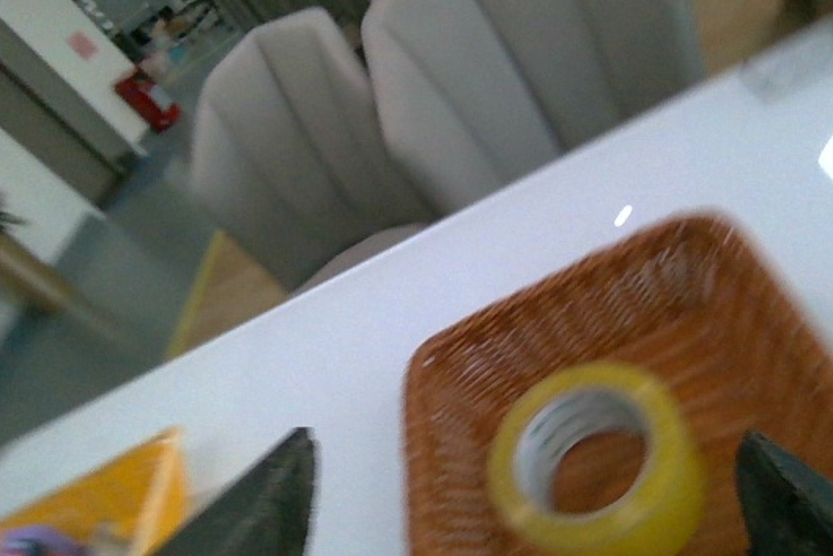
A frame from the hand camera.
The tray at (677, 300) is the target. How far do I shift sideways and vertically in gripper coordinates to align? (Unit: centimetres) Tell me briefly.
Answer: Move 13.3 cm to the right and 14.4 cm down.
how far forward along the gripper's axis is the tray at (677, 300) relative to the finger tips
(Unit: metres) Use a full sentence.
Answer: Only counting the approach direction, the tray at (677, 300) is forward of the fingertip plane by 0.303 m.
